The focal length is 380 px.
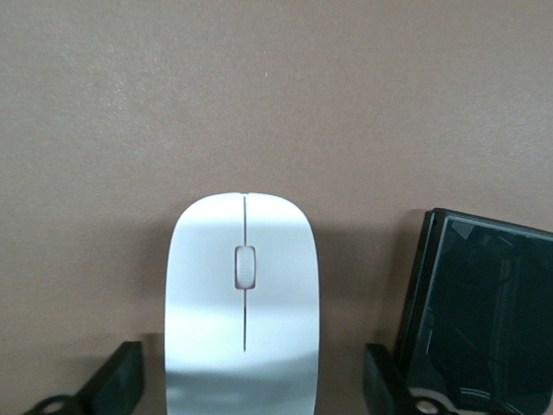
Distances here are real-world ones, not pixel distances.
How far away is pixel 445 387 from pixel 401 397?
0.067 metres

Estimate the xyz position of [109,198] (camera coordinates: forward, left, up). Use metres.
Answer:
(0.153, 0.067, 0.004)

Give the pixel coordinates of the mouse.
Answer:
(242, 312)

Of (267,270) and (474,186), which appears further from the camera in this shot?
(474,186)

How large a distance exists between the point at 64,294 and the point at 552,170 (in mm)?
223

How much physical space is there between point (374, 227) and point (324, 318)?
0.046 m

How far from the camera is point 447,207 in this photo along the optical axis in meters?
0.172

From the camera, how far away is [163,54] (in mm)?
151

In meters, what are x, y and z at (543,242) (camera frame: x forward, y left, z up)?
(0.161, -0.114, -0.015)

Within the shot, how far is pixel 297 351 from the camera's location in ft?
0.482

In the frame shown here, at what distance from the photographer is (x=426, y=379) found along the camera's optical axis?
162 millimetres

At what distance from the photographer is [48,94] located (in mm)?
147

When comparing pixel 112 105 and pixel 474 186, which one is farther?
pixel 474 186

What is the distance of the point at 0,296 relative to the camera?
0.495ft

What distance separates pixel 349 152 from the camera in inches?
6.46

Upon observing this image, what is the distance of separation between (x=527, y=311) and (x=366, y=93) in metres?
0.117

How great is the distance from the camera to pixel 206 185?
0.158 metres
